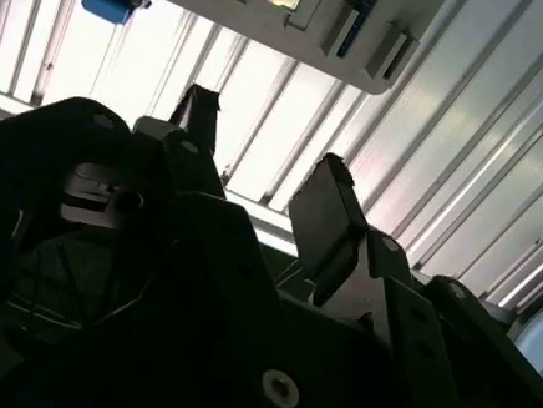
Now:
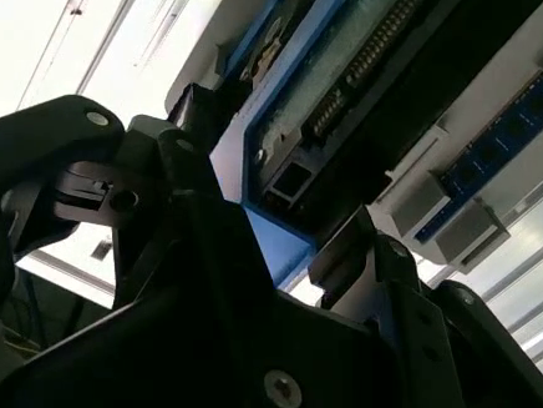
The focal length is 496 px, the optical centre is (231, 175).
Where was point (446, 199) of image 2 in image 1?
[355, 12]
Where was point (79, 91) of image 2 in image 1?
out of view
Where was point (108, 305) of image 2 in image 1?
hidden
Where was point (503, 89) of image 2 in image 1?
out of view
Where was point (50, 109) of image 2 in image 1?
on the gripper
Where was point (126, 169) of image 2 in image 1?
on the gripper
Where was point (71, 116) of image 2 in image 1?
on the gripper
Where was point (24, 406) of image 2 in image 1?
on the gripper
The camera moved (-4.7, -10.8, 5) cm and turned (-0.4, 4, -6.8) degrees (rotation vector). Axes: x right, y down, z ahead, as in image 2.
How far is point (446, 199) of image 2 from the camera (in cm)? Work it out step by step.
Same point in image 1: (355, 12)
Lens distortion: small
With the camera's turn undone = (355, 12) rotated by (0.4, -4, 6.8) degrees = (337, 24)
Shift in y = 24 − 199 = -175 px
Pixels from centre = 24 − 175 = -151 px
Depth = (focal length × move down − pixels from centre × move ahead) / shift = (496 × (-10.8) − (-151) × 5) / (-175) = (-5356.8 − (-755)) / (-175) = -4601.8 / (-175) = 26.3 cm
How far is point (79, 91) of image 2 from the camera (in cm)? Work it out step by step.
Same point in image 1: out of view, so can't triangulate
Depth ≈ 26.8 cm
